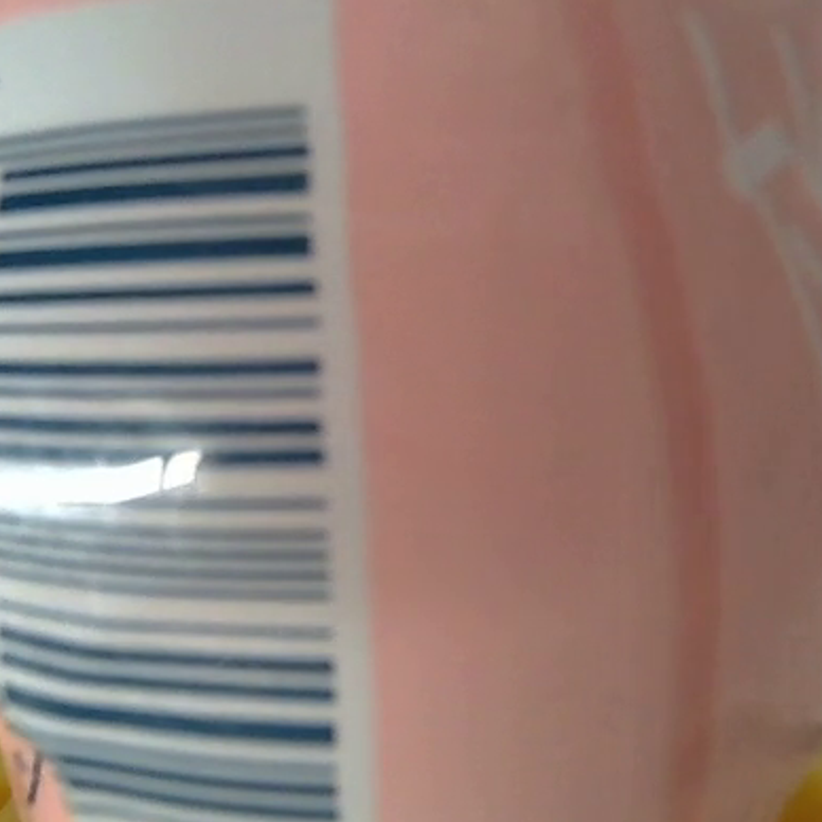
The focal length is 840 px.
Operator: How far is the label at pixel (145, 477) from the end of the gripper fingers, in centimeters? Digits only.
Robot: 5.3
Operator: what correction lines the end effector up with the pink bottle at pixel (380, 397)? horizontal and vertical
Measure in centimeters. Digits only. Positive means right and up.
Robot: [0.1, 5.1]
